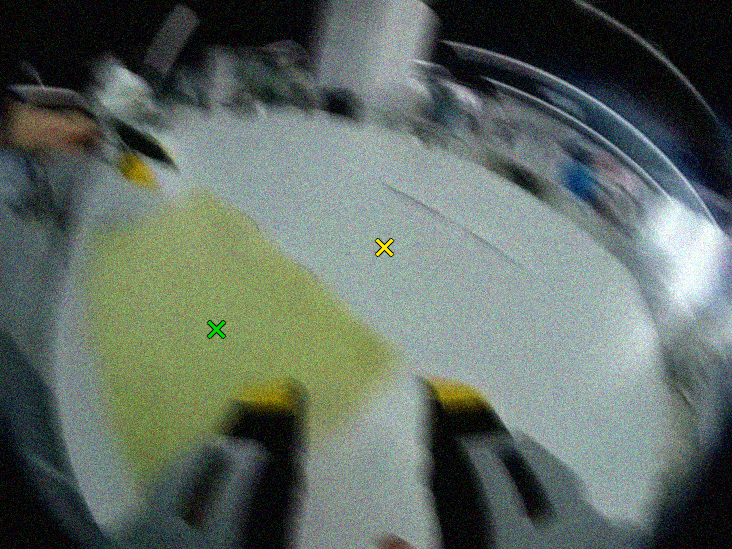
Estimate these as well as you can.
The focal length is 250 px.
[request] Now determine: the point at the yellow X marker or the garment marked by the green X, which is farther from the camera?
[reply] The point at the yellow X marker lies farther out.
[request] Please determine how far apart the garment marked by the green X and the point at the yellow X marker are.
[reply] I get 7.9in.
